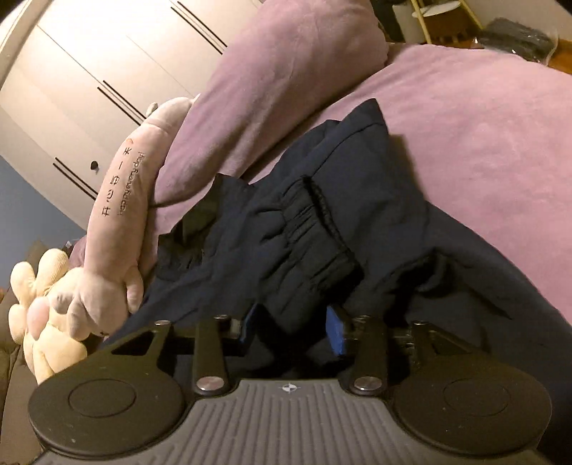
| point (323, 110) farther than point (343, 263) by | 271mm |
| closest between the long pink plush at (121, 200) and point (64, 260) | The long pink plush at (121, 200) |
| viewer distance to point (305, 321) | 131mm |
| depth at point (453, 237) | 107mm |
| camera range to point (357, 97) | 357mm |
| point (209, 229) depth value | 397mm |
